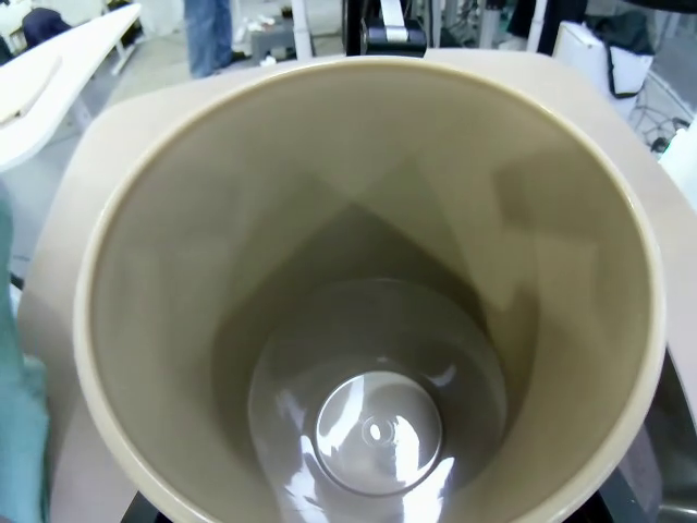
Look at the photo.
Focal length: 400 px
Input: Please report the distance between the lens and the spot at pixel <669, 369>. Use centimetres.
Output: Around 17.0 centimetres.
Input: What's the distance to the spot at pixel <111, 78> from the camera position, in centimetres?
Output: Around 235.2 centimetres.
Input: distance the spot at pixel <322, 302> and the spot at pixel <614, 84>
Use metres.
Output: Around 2.070 metres.
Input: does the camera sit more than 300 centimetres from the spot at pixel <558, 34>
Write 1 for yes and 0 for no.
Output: 0
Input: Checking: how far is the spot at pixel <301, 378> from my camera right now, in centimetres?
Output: Around 15.0 centimetres.
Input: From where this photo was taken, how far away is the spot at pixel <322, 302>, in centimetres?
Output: Around 15.7 centimetres.
